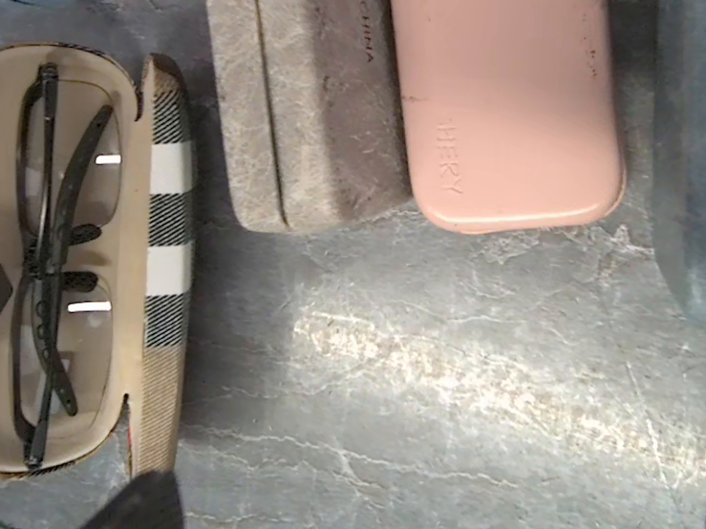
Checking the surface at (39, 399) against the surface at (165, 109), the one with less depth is the surface at (165, 109).
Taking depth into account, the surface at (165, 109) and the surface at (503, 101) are 12.4 cm apart.
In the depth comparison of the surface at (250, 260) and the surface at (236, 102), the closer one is the surface at (236, 102).
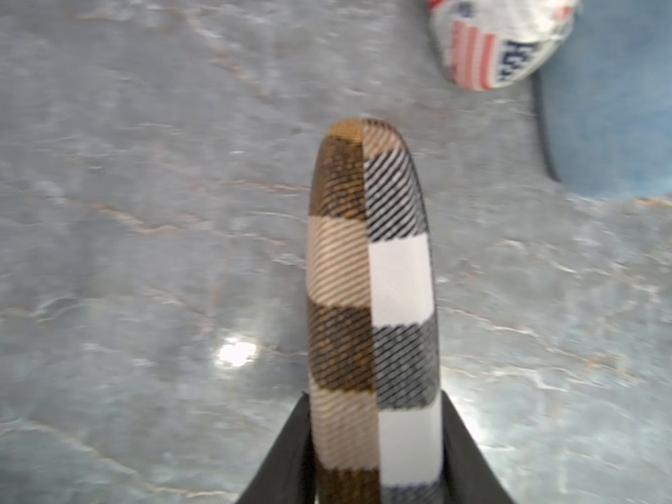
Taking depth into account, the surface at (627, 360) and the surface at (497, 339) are 7.9 cm apart.
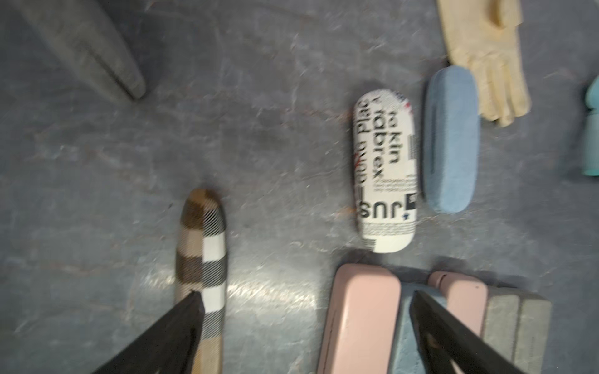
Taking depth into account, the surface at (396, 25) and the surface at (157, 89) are 26.3 cm apart.
